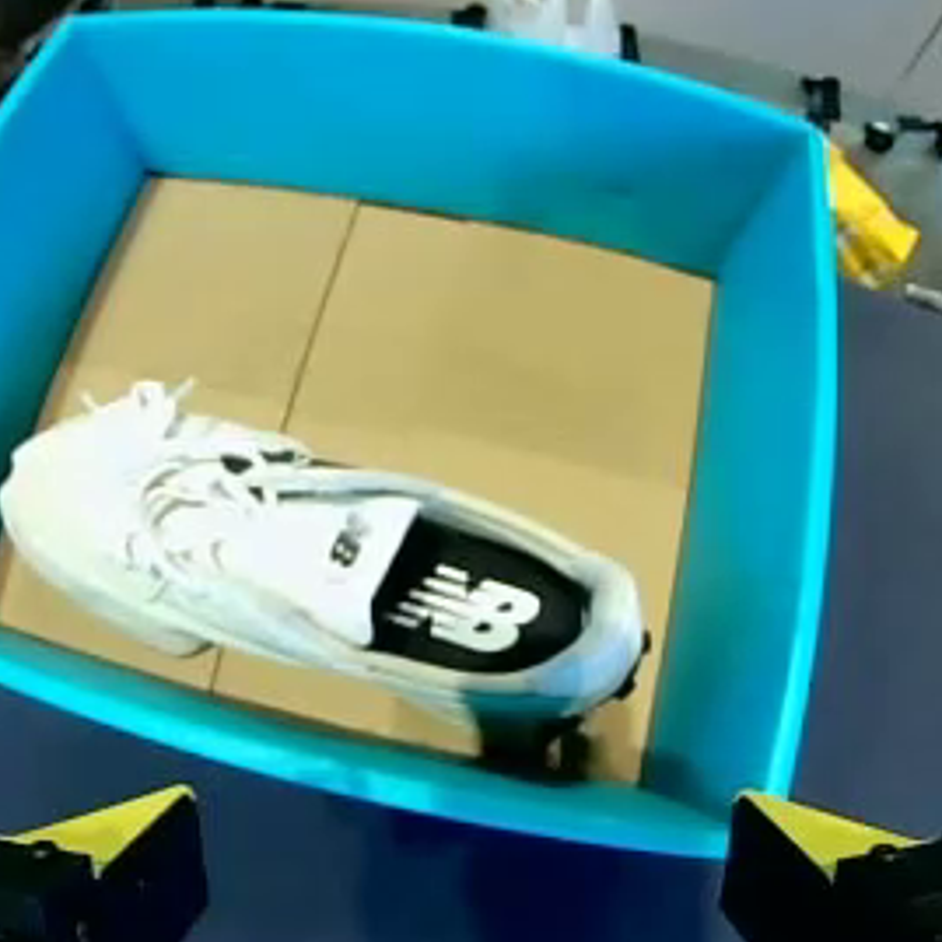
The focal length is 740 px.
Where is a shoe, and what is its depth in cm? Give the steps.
Position in the image: (194, 530)
Edges: (289, 659), (358, 472)
Size in the image = √((358 − 289)² + (659 − 472)²) = 199 px
Physical size ≈ 6.9 cm
Distance from the camera = focal length × physical size ÷ size in the image = 740 × 6.9 ÷ 199 = 25.7 cm
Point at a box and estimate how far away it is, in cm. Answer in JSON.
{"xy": [467, 127], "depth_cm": 32.2}
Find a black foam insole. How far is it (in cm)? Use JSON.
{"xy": [467, 604], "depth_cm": 30.6}
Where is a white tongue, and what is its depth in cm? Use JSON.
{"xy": [320, 551], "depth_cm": 24.3}
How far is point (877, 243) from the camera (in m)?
1.17
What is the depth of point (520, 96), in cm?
29.4
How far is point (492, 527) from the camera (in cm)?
27.4
